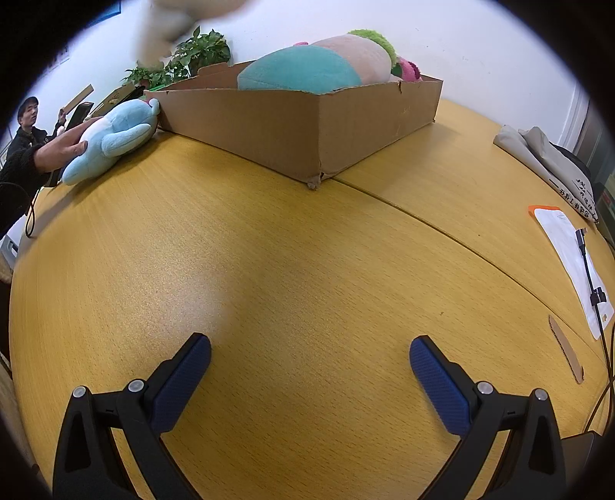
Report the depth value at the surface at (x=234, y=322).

~4.8 inches

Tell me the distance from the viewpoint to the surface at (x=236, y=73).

~16.1 inches

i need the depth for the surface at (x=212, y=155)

~9.5 inches

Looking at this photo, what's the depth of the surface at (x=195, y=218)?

~6.8 inches

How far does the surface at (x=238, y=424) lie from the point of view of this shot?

~3.5 inches

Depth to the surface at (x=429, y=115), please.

~11.9 inches

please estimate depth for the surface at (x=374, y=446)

~3.3 inches

